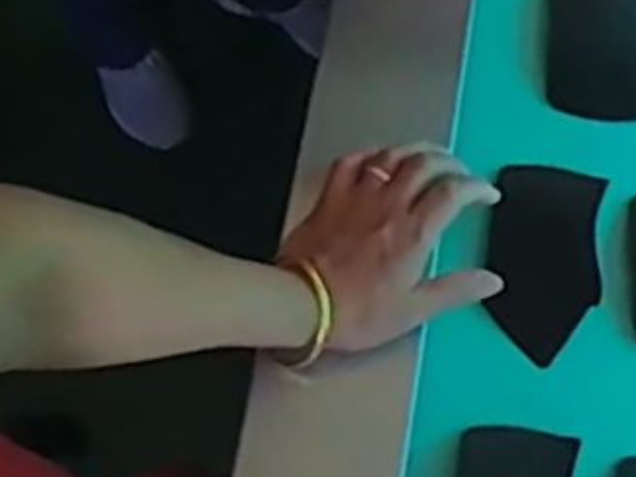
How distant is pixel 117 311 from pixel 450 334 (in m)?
0.25

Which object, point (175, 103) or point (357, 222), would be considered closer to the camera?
point (357, 222)

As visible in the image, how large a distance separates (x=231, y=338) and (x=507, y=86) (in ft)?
0.90

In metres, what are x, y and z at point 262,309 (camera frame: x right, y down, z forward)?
(-0.029, 0.037, 0.581)

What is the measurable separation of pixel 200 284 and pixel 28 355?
9.2 cm

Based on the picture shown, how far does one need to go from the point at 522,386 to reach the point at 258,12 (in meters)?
1.10

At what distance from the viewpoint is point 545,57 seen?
2.445 ft

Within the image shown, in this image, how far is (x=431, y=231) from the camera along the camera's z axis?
625 mm

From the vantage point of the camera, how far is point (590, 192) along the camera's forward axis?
28.15 inches

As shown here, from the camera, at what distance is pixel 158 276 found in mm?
517

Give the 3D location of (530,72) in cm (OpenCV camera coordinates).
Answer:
(14.3, -11.2, 74.0)

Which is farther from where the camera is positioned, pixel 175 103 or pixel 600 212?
pixel 175 103

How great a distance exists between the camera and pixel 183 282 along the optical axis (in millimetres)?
530

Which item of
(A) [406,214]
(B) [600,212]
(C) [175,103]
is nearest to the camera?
(A) [406,214]

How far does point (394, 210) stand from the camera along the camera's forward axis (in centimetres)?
63.7

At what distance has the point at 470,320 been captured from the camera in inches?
26.79

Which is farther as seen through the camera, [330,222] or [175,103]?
[175,103]

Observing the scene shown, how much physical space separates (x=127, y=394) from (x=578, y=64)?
1.282 ft

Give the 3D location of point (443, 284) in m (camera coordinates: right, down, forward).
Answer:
(0.072, 0.026, 0.635)

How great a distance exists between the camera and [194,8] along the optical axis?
68.90 inches

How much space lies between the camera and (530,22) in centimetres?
75.3

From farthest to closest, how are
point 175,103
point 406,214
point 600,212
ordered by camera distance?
point 175,103 → point 600,212 → point 406,214

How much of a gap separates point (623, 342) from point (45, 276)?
38.0cm
